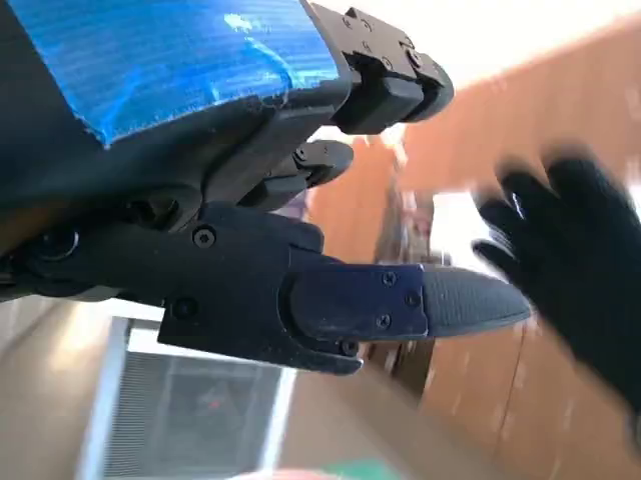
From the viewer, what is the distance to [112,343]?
1067 millimetres
